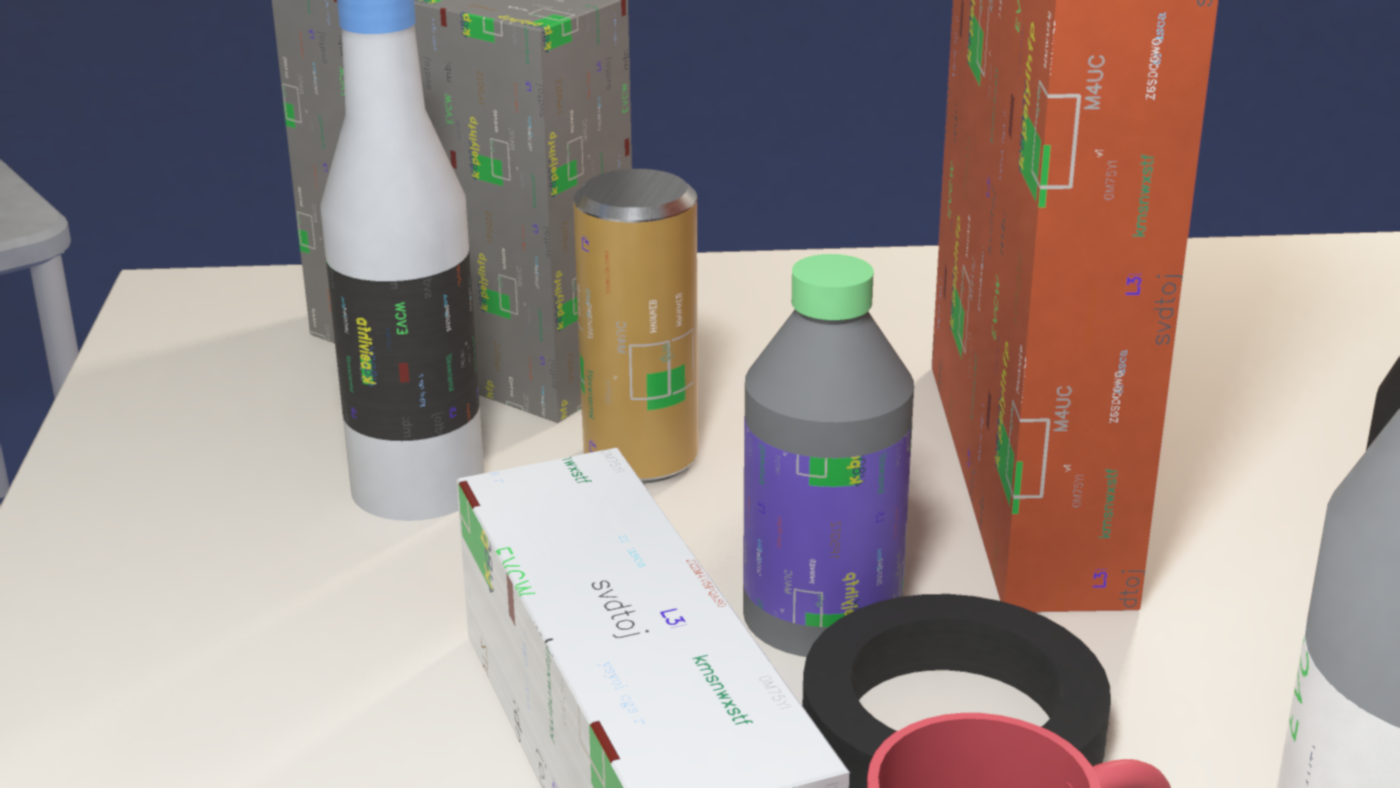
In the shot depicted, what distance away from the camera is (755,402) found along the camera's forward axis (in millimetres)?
693

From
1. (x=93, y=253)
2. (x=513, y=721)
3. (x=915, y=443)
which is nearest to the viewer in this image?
(x=513, y=721)

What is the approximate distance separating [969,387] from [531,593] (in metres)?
0.270

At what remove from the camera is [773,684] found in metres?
0.590

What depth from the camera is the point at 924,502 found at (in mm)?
829

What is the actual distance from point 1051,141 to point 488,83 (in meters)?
0.284

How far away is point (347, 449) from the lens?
0.822 m

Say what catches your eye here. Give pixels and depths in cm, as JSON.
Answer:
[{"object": "can", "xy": [638, 319], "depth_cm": 80.2}]

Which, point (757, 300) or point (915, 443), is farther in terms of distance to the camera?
point (757, 300)

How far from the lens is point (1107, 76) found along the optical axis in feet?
2.126

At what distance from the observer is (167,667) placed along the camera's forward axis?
723mm

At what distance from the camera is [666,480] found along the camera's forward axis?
0.847m

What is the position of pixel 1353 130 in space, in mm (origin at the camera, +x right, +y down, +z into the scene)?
(1120, -452, 3204)

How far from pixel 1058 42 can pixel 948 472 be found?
263 mm

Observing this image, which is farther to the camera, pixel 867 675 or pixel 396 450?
pixel 396 450

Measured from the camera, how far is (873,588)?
0.717 m

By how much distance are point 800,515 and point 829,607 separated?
4.2 cm

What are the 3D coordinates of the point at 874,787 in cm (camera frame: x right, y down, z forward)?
(5.1, 11.4, 54.2)
